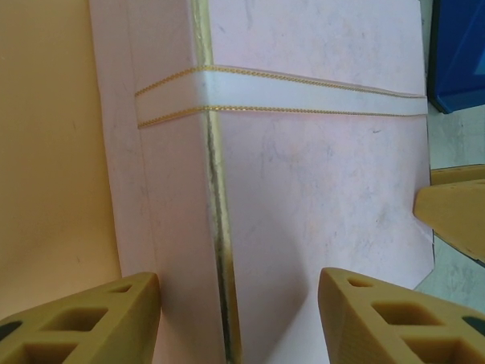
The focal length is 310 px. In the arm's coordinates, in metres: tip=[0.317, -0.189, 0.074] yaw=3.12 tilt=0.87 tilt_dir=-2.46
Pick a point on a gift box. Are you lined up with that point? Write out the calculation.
Gift box: at (263, 99)
Spot straight below the gripper: (237, 283)
Error right in the picture: about -0.005 m, ignoring height (the point only appears right of the landing spot because of the viewpoint)
Error up in the picture: about 0.052 m
Picture right, in the arm's axes = (cos(yaw), sin(yaw)) = (cos(3.12), sin(3.12)) = (-1.000, 0.022)
Picture up, in the arm's axes = (-sin(yaw), cos(yaw)) = (-0.022, -1.000)
Move = error right * picture right + error up * picture up = -0.005 * (-1.000, 0.022) + 0.052 * (-0.022, -1.000) = (0.004, -0.052) m
Goal = tip + move = (0.317, -0.189) + (0.004, -0.052) = (0.321, -0.241) m
Length of the move = sqrt(0.004^2 + (-0.052)^2) = 0.052 m
Lined up (within 0.02 m)? 0.052 >= 0.02, so no
